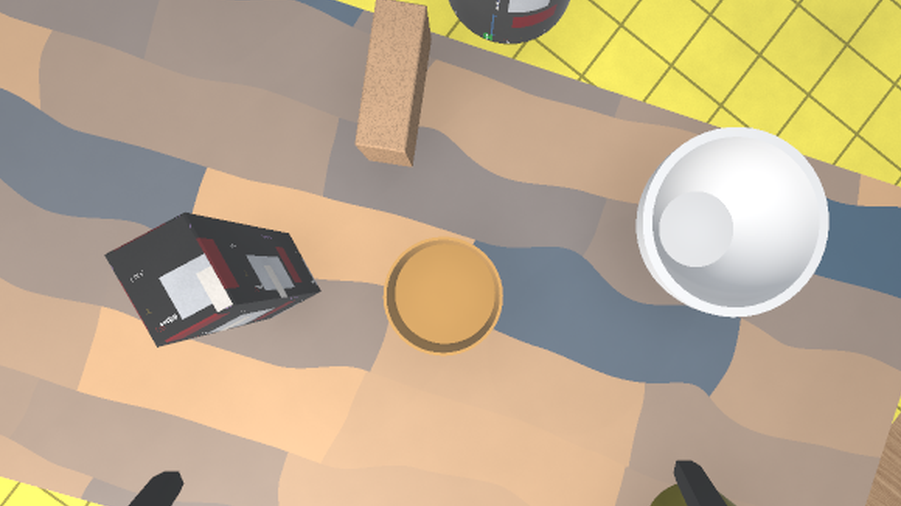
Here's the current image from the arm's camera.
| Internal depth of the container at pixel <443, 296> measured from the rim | 25 millimeters |
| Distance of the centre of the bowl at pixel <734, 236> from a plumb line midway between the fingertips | 156 millimeters |
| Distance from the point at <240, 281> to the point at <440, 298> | 112 millimeters |
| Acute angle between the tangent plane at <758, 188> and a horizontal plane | 58° |
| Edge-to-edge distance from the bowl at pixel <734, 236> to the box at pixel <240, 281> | 173 millimeters |
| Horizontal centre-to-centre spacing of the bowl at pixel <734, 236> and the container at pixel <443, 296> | 150 millimeters |
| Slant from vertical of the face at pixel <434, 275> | 90° |
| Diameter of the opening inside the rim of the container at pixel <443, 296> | 59 millimeters |
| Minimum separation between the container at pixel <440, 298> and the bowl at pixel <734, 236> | 73 millimeters |
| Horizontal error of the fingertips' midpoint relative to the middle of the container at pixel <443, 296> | 28 millimeters |
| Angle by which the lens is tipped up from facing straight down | 3° |
